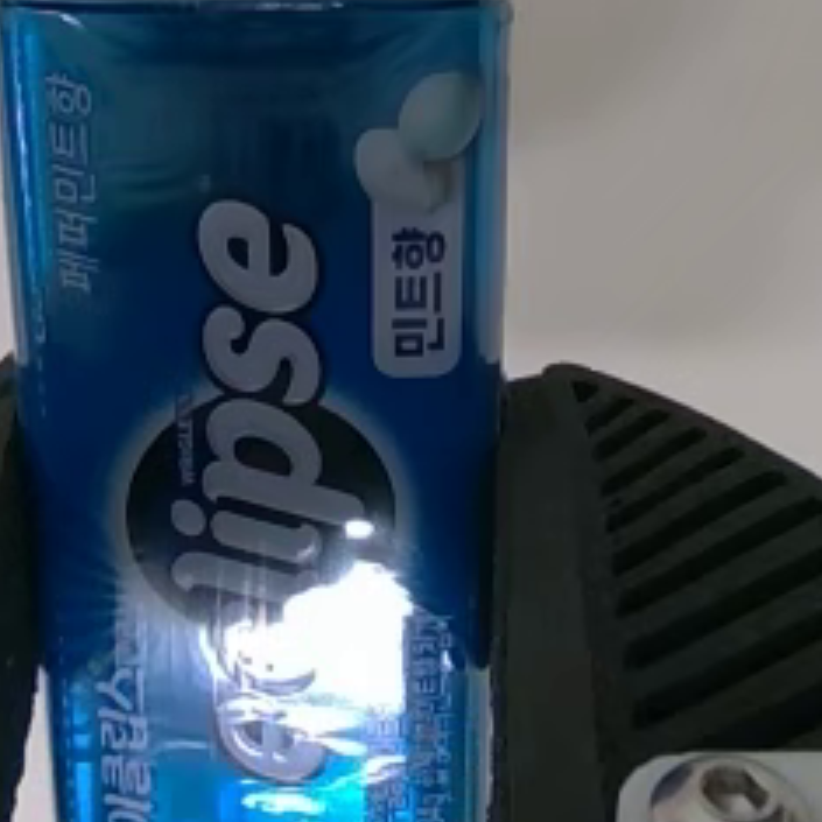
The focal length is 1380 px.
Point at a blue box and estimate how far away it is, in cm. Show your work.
Position in the image: (253, 173)
Endpoints: (23, 430), (495, 425)
Size in pixels = sqrt((495 - 23)^2 + (430 - 425)^2) = 472 px
Physical size ≈ 3.6 cm
Distance = focal length * physical size / size in pixels = 1380 * 3.6 / 472 = 10.5 cm
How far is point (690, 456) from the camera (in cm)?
10.3
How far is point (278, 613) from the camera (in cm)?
10.9
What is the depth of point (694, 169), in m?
0.178
